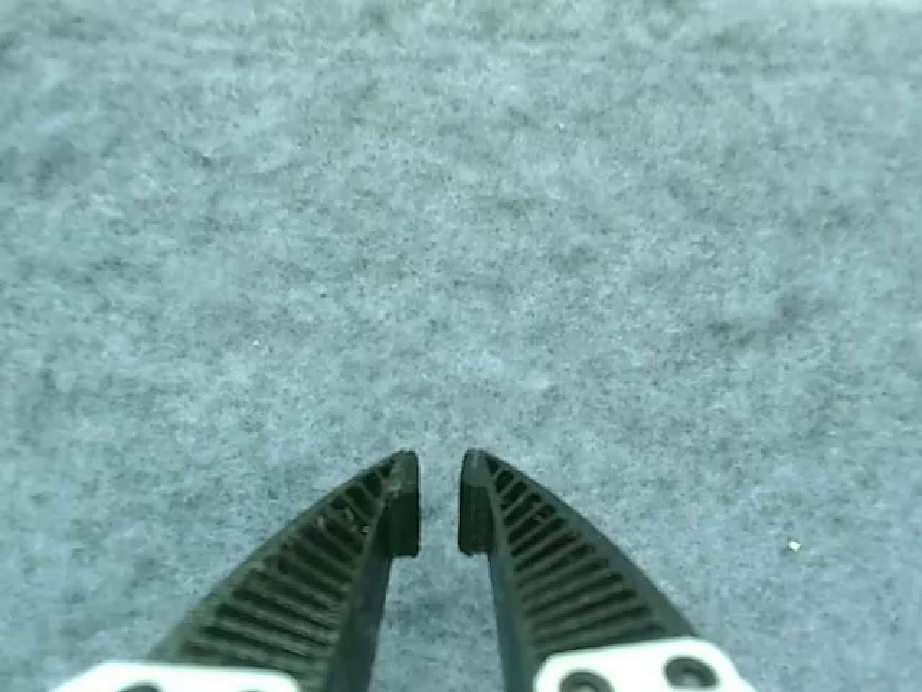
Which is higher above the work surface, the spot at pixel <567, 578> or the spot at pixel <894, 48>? spot at pixel <567, 578>
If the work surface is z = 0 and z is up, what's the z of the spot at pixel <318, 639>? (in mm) 64
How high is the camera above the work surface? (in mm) 150
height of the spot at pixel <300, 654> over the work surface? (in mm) 66
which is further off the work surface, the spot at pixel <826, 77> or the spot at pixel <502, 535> spot at pixel <502, 535>
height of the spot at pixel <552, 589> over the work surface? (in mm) 57
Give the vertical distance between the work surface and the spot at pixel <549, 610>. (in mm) 61
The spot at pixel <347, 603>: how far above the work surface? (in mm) 59
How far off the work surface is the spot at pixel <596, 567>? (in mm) 53
